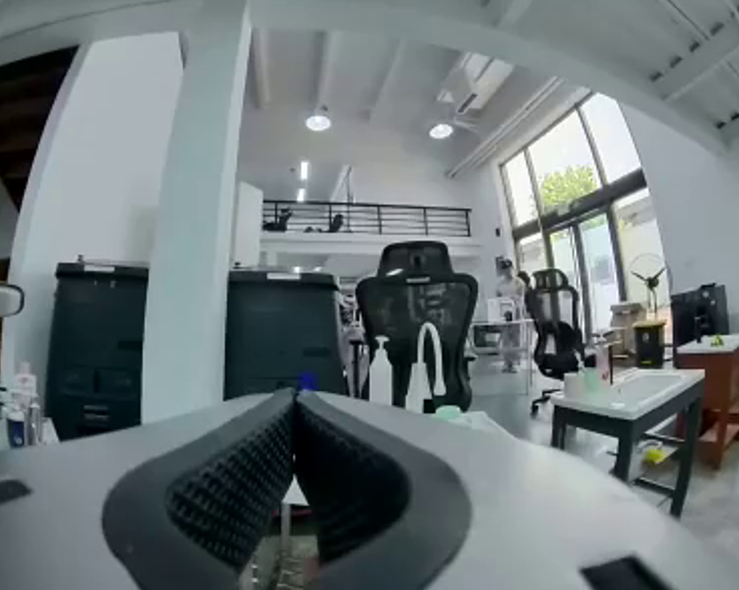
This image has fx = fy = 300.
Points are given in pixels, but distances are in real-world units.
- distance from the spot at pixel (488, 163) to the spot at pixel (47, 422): 8.2m.
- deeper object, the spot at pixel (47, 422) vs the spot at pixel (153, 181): The spot at pixel (153, 181).
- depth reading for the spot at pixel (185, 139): 0.8m.
